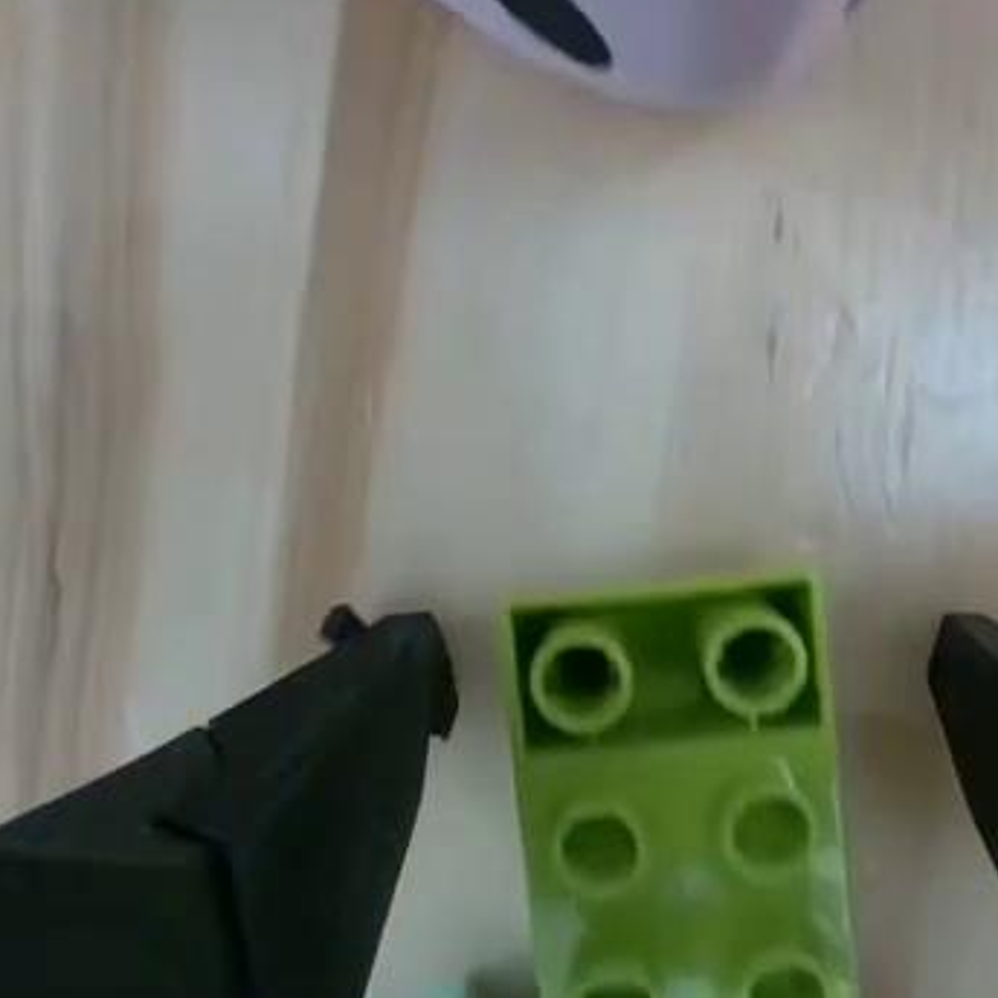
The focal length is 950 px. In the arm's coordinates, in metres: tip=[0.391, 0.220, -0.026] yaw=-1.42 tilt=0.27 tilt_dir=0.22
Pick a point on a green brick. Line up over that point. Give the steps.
Green brick: at (674, 793)
Spot straight below the gripper: (695, 650)
Gap right in the picture ≈ -0.003 m
Gap up in the picture ≈ -0.007 m
Picture right, in the arm's axes = (cos(yaw), sin(yaw)) = (cos(-1.42), sin(-1.42)) = (0.150, -0.989)
Picture up, in the arm's axes = (-sin(yaw), cos(yaw)) = (0.989, 0.150)
Move = gap right * picture right + gap up * picture up = -0.003 * (0.150, -0.989) + (-0.007) * (0.989, 0.150) = (-0.007, 0.002) m
New position = tip + move = (0.391, 0.220) + (-0.007, 0.002) = (0.384, 0.222) m
Distance to move = sqrt((-0.007)^2 + 0.002^2) = 0.007 m
Lined up before moving (within 0.02 m)? 0.007 < 0.02, so yes
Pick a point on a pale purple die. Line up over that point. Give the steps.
Pale purple die: at (648, 18)
Spot straight below the gripper: (695, 650)
Gap right in the picture ≈ -0.006 m
Gap up in the picture ≈ 0.063 m
Picture right, in the arm's axes = (cos(yaw), sin(yaw)) = (cos(-1.42), sin(-1.42)) = (0.150, -0.989)
Picture up, in the arm's axes = (-sin(yaw), cos(yaw)) = (0.989, 0.150)
Move = gap right * picture right + gap up * picture up = -0.006 * (0.150, -0.989) + 0.063 * (0.989, 0.150) = (0.061, 0.015) m
New position = tip + move = (0.391, 0.220) + (0.061, 0.015) = (0.452, 0.235) m
Distance to move = sqrt(0.061^2 + 0.015^2) = 0.063 m
Lined up before moving (within 0.02 m)? 0.063 >= 0.02, so no
